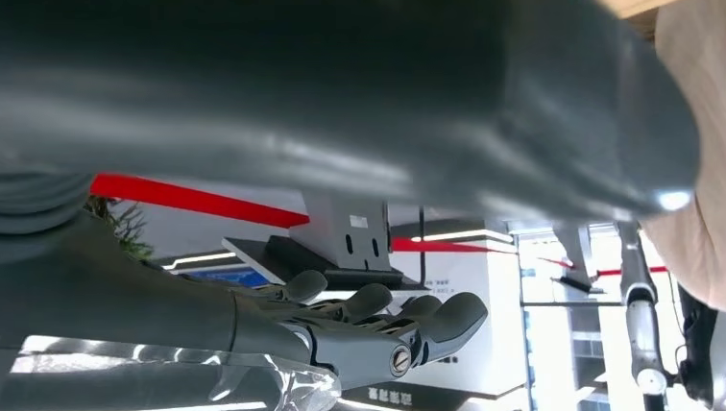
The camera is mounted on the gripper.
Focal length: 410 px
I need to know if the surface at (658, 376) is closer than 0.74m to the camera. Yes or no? no
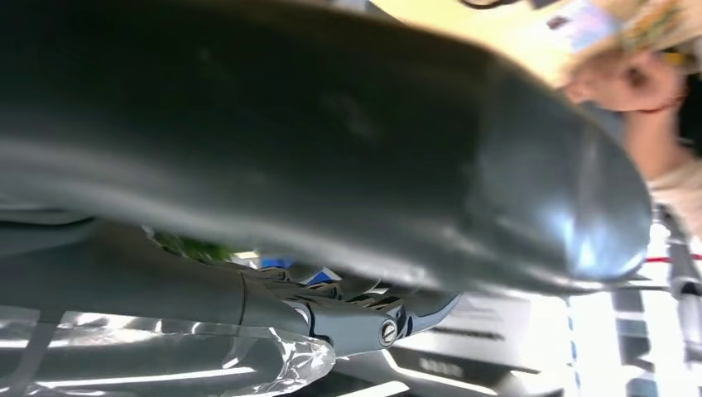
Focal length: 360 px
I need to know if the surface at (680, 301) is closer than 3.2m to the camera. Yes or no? yes
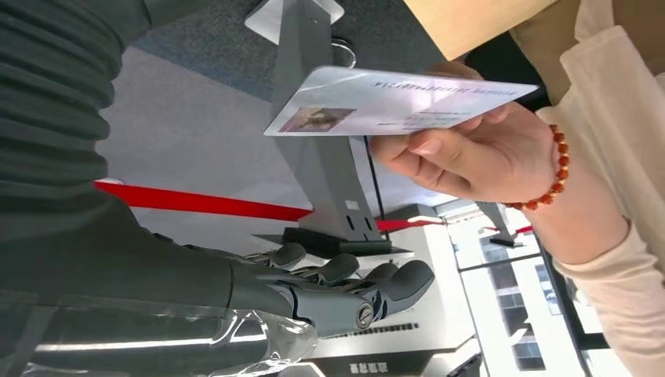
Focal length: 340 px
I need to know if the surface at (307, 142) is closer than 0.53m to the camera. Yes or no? no
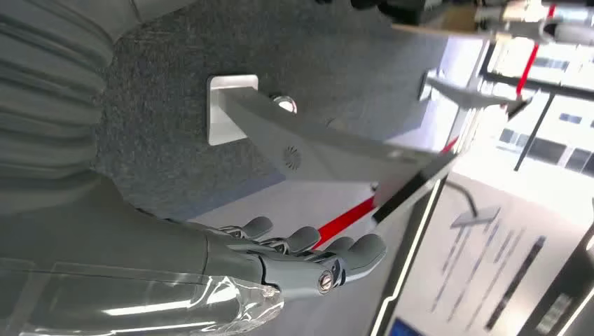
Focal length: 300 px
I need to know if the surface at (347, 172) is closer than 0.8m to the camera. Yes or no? no
